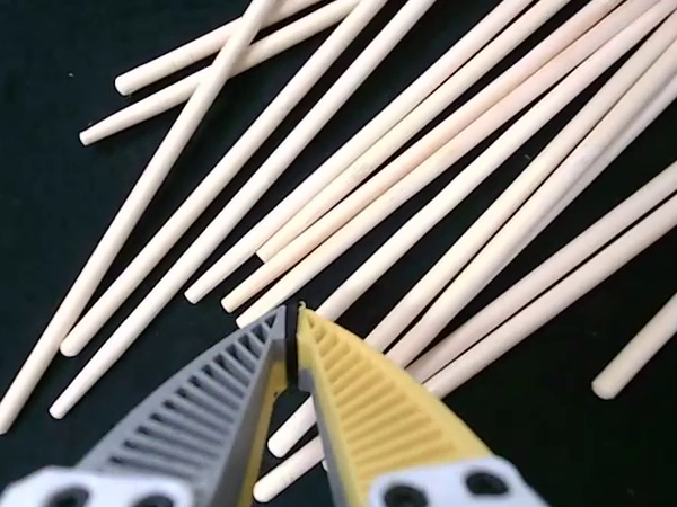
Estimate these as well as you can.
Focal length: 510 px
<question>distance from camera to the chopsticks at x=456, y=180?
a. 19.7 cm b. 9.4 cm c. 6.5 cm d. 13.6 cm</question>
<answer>d</answer>
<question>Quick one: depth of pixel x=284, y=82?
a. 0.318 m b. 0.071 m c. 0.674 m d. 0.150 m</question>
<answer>d</answer>
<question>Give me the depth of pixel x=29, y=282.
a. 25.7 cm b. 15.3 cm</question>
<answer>b</answer>
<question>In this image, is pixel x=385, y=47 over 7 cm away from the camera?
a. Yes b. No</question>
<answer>a</answer>
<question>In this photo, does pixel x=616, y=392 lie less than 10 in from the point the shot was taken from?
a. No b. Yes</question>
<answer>b</answer>
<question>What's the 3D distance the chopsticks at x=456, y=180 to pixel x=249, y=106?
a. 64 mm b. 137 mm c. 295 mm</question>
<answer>a</answer>
